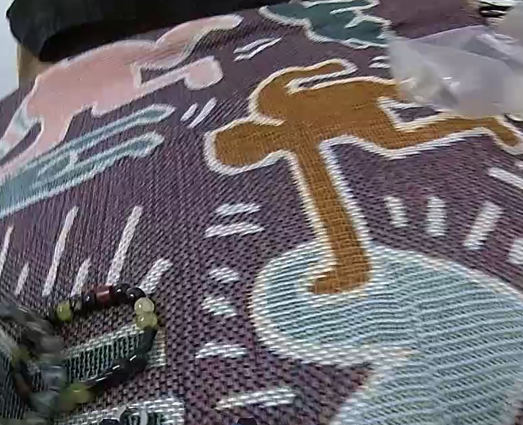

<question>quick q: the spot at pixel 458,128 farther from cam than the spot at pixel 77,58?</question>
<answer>no</answer>
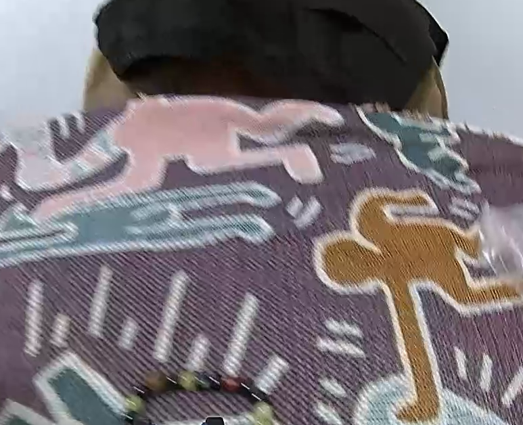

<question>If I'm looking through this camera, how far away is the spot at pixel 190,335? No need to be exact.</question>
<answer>Close to 21 cm.</answer>
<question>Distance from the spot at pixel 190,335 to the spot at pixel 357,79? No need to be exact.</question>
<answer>Close to 41 cm.</answer>
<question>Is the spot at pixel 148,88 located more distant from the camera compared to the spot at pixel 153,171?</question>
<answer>yes</answer>
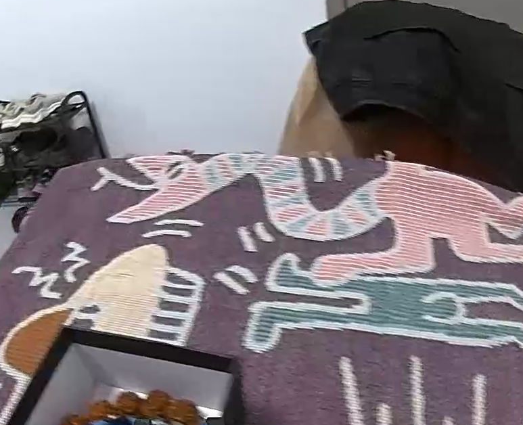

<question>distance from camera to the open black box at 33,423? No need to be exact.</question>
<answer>Around 17 cm.</answer>
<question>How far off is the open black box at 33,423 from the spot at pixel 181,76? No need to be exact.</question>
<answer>Around 163 cm, point to point.</answer>
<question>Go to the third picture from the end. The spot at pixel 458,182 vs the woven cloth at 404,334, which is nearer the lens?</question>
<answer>The closer one is the woven cloth at 404,334.</answer>
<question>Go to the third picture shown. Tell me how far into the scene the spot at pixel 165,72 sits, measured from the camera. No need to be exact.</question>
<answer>Estimated at 164 cm.</answer>
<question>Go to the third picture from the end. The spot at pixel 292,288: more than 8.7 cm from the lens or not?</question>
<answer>yes</answer>
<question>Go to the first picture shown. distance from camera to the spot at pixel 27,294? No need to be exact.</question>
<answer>Around 18 cm.</answer>
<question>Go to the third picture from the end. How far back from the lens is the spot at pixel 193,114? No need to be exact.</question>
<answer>27 cm or so.</answer>
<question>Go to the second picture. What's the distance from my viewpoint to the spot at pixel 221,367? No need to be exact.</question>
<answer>20 cm, roughly.</answer>
